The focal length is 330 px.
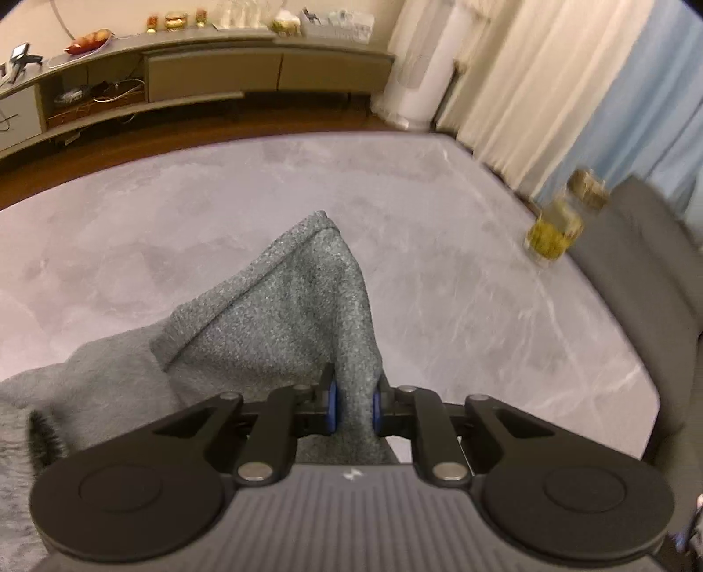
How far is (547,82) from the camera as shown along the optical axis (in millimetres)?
1164

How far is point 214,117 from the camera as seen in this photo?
1.22m

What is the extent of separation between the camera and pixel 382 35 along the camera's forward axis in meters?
1.38

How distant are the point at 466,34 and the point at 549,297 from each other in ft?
5.49

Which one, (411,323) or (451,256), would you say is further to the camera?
(451,256)

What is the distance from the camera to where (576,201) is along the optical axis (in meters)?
0.36

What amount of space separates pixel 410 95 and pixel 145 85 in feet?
4.27

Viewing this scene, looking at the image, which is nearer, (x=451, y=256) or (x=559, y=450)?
(x=559, y=450)

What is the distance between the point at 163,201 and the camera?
0.984 ft

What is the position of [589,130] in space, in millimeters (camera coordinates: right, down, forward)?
(1159, -858, 1140)

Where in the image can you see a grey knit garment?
(280, 308)

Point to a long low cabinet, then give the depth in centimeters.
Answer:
(210, 74), 97.6 centimeters

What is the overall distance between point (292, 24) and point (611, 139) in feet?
5.29

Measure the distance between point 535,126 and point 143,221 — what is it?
176.8 cm

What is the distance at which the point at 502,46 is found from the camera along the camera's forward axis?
1227 millimetres

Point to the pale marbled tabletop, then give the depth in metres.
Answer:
(439,246), 0.382 metres

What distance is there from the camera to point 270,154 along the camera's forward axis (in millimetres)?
390

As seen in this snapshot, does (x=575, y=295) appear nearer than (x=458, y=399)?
No

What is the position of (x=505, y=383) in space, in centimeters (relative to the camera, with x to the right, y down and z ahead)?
(14.9, 7.6, 29.4)

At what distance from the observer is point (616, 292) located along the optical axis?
1.943 ft

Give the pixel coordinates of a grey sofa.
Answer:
[638, 282]
